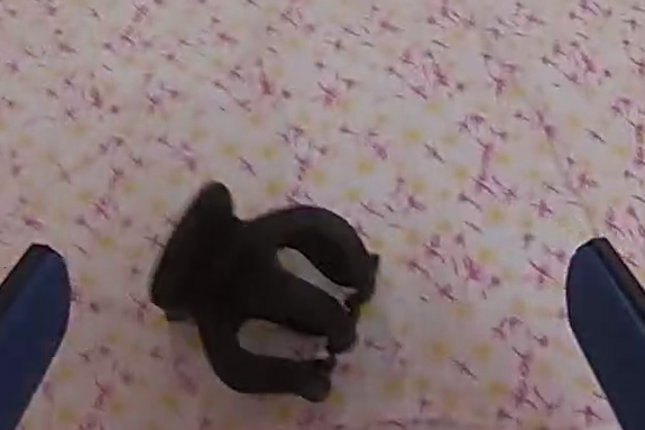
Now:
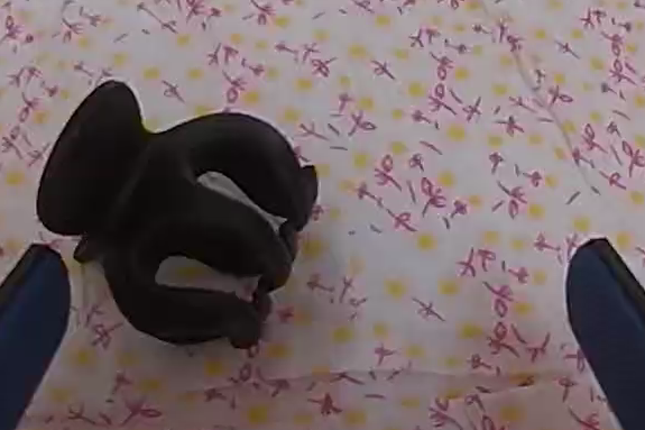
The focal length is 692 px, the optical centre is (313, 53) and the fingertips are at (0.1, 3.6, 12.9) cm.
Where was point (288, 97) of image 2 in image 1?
[350, 177]
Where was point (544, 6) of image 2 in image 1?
[578, 93]
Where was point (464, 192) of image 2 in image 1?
[499, 267]
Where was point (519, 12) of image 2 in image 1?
[556, 100]
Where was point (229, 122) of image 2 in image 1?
[308, 215]
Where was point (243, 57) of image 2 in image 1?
[311, 138]
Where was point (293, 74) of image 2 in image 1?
[355, 156]
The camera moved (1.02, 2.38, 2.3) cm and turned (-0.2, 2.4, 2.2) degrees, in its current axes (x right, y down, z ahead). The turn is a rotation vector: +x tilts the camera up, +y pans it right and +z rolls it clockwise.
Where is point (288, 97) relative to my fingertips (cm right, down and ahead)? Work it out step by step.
Same point in image 1: (350, 177)
Lens distortion: small
Corrected for the turn = (350, 177) rotated by (0.2, -2.4, -2.2) degrees = (326, 173)
Shift in y = 173 − 97 = 76 px
Pixels from centre = 173 − 53 = 120 px
Depth = (focal length × move down − pixels from centre × move ahead) ÷ shift = (692 × 2.38 − 120 × 2.3) ÷ 76 = (1646.96 − 276) ÷ 76 = 1370.96 ÷ 76 = 18.0 cm
Right of the camera = (x − centre x) × depth ÷ focal length = (288 − 313) × 18.0 ÷ 692 = -0.7 cm
Down from the camera = (y − centre y) × depth ÷ focal length = (97 − 53) × 18.0 ÷ 692 = 1.1 cm
Offset = (right, down, depth) − fingertips = (-0.7, 1.1, 18.0) − (0.1, 3.6, 12.9) = (-0.8, -2.5, 5.1) cm
Between the fingers? no
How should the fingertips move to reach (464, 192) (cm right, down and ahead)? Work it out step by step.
Same point in image 1: (499, 267)
Lens distortion: too large to triangulate
Depth ≈ 15.9 cm
Right of the camera ≈ 3.6 cm
Down from the camera ≈ 3.3 cm
Offset = (right, down, depth) − fingertips = (3.6, 3.3, 15.9) − (0.1, 3.6, 12.9) = (3.5, -0.3, 3.0) cm
Between the fingers? no
